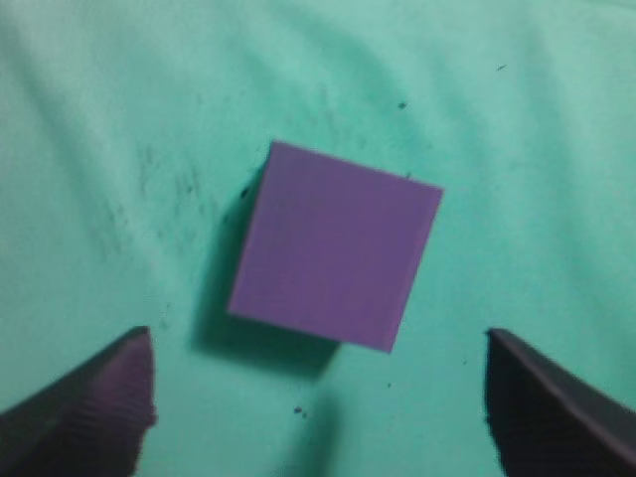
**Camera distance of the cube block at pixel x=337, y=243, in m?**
0.149 m

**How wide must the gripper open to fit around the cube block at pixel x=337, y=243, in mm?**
53 mm

